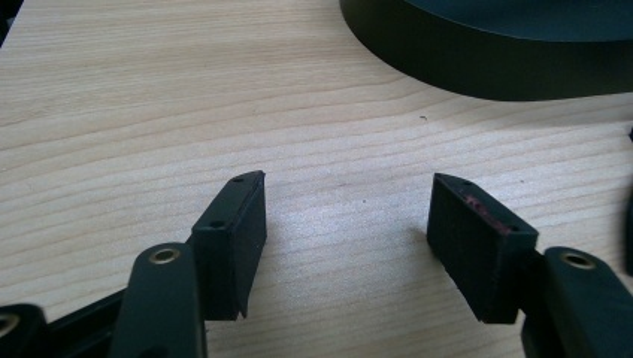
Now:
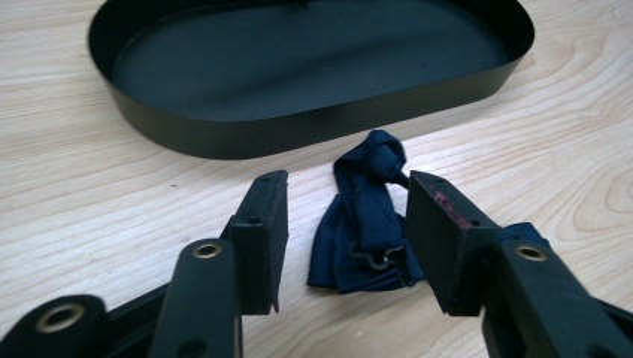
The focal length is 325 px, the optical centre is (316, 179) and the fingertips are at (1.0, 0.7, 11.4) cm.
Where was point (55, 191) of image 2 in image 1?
[296, 103]
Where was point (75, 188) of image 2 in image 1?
[315, 103]
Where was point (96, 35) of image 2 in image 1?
out of view
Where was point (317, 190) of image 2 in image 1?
[611, 152]
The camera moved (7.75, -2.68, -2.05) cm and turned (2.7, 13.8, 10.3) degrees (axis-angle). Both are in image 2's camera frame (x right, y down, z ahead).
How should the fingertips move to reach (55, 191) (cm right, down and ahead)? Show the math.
In image 1: (296, 103)
Lens distortion: small
Corrected for the turn = (296, 103) rotated by (-2.7, -13.8, -10.3) degrees = (203, 128)
Shift in x = 203 - 55 = 148 px
Pixels from centre = 203 - 316 = -113 px
Depth = (focal length · move right - pixels from centre · move ahead) / shift = (325 · 7.75 - (-113) · (-2.05)) / 148 = (2518.75 - 231.65) / 148 = 2287.1 / 148 = 15.5 cm
Right of the camera ≈ -12.6 cm
Down from the camera ≈ 0.6 cm
Offset = (right, down, depth) - fingertips = (-12.6, 0.6, 15.5) - (1.0, 0.7, 11.4) = (-13.6, -0.1, 4.1) cm
Between the fingers? no
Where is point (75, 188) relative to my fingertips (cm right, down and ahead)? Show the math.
In image 1: (315, 103)
Lens distortion: small
Corrected for the turn = (315, 103) rotated by (-2.7, -13.8, -10.3) degrees = (223, 125)
Shift in x = 223 - 75 = 148 px
Pixels from centre = 223 - 316 = -93 px
Depth = (focal length · move right - pixels from centre · move ahead) / shift = (325 · 7.75 - (-93) · (-2.05)) / 148 = (2518.75 - 190.65) / 148 = 2328.1 / 148 = 15.7 cm
Right of the camera ≈ -11.8 cm
Down from the camera ≈ 0.5 cm
Offset = (right, down, depth) - fingertips = (-11.8, 0.5, 15.7) - (1.0, 0.7, 11.4) = (-12.8, -0.2, 4.3) cm
Between the fingers? no
